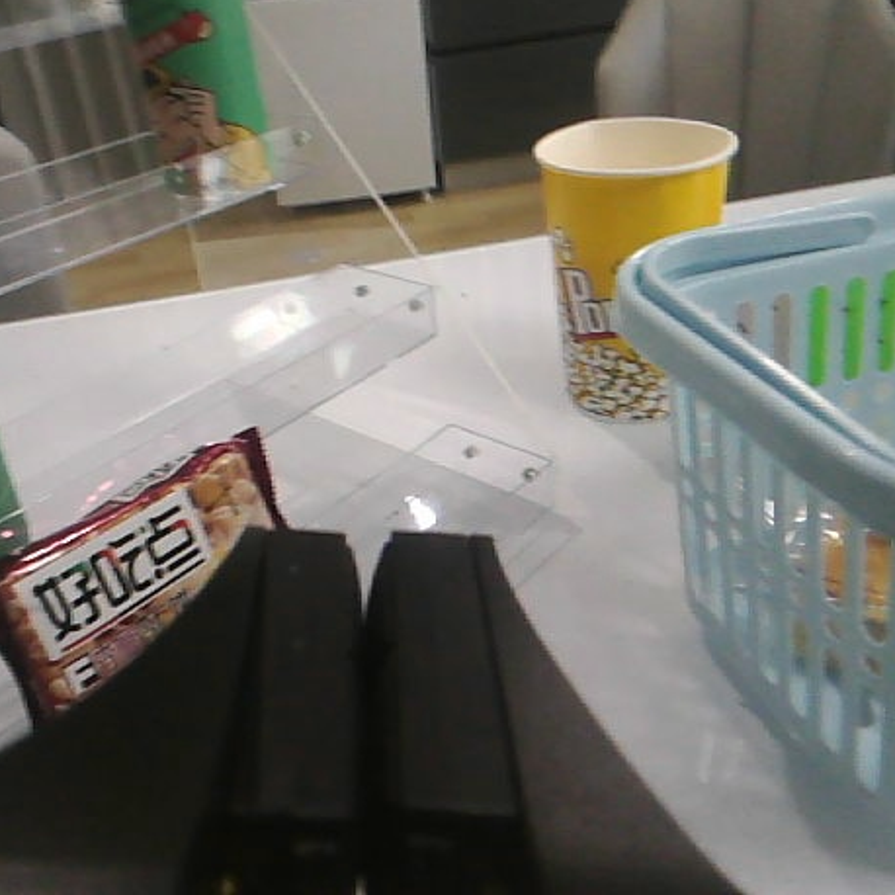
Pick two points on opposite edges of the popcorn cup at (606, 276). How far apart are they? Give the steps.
Real size ≈ 19.6 cm
Opposite edges: (578, 404), (642, 118)
Size in pixels = sqrt((642 - 578)^2 + (404 - 118)^2) = 293 px
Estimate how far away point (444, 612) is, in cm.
9.5
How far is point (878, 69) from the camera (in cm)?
152.6
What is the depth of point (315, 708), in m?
0.083
